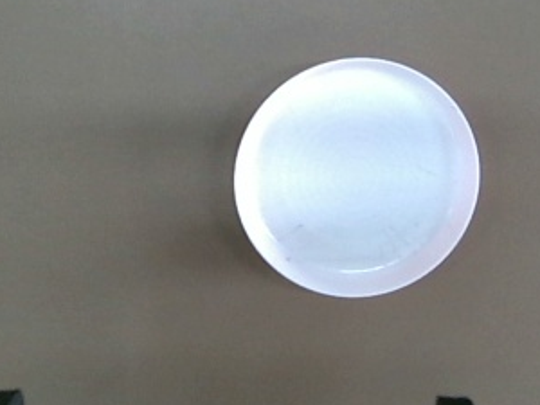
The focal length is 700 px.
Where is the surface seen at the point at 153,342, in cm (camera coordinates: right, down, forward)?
(-9.4, 11.4, 57.7)

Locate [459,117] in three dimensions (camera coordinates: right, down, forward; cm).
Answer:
(14.2, -6.4, 51.5)

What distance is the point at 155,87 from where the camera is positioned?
521 millimetres

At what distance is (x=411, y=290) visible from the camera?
0.570 metres

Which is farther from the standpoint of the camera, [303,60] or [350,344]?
[350,344]

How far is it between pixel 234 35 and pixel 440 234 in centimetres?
22.1

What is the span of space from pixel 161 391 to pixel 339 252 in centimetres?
18.9

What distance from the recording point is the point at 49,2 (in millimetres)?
503

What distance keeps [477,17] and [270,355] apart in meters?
0.315

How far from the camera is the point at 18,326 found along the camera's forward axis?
57.1 centimetres

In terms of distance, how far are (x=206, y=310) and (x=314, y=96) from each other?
0.194 metres

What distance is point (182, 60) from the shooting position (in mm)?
516

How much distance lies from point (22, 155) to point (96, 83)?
0.264ft

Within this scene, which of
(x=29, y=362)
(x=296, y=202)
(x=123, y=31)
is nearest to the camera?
(x=123, y=31)

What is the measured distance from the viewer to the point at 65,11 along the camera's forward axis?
50.5 centimetres

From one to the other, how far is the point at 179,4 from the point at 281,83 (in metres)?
0.096

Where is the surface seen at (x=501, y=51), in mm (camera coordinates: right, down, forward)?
(176, -115, 519)

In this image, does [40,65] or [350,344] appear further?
[350,344]

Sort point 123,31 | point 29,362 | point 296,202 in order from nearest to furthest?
point 123,31
point 296,202
point 29,362

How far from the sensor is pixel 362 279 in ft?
1.825

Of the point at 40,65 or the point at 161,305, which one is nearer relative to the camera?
the point at 40,65

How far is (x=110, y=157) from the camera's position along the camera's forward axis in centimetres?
53.5

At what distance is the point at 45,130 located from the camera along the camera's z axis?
52.8 cm
